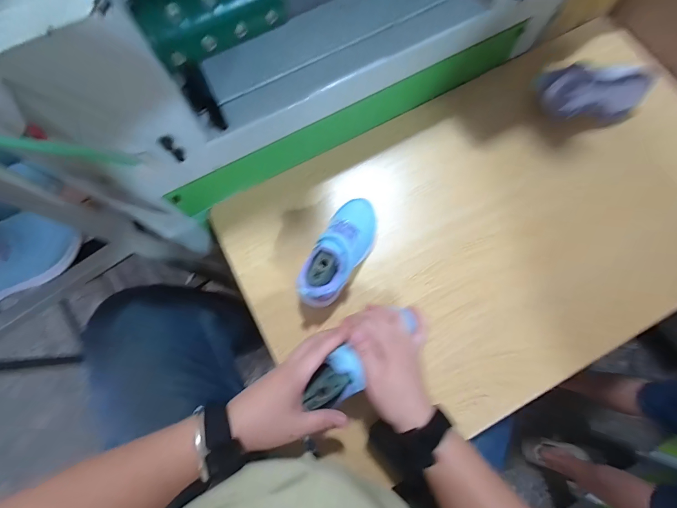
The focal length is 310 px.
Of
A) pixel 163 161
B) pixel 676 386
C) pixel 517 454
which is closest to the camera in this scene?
pixel 163 161

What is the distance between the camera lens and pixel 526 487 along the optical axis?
3.510ft

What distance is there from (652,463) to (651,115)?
83.2cm

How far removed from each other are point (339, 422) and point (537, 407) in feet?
3.475

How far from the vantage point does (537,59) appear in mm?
540

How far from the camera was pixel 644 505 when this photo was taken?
0.707 metres

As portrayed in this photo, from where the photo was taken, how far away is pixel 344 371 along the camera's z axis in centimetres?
34.8

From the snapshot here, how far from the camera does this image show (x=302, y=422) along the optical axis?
0.332 meters

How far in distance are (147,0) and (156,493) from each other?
46.3 cm

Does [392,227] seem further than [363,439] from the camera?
Yes

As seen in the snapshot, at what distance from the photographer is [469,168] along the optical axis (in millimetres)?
510

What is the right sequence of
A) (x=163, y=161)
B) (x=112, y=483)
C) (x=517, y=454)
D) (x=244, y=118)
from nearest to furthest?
(x=112, y=483), (x=163, y=161), (x=244, y=118), (x=517, y=454)

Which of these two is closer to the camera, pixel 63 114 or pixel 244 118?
pixel 63 114

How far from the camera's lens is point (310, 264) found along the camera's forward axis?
0.407m

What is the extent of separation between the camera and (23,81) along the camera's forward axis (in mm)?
233

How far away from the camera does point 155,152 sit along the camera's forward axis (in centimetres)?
33.9

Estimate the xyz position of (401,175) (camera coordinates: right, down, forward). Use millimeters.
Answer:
(105, -131, 516)

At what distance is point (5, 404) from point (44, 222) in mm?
1492

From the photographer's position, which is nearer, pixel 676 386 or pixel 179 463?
pixel 179 463

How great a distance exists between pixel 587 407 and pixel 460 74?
4.080 ft

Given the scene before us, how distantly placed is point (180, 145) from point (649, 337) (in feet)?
6.007

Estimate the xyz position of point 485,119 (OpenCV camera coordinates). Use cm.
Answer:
(25.4, -23.3, 53.4)

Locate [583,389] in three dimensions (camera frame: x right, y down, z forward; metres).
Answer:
(0.658, 0.363, 0.829)
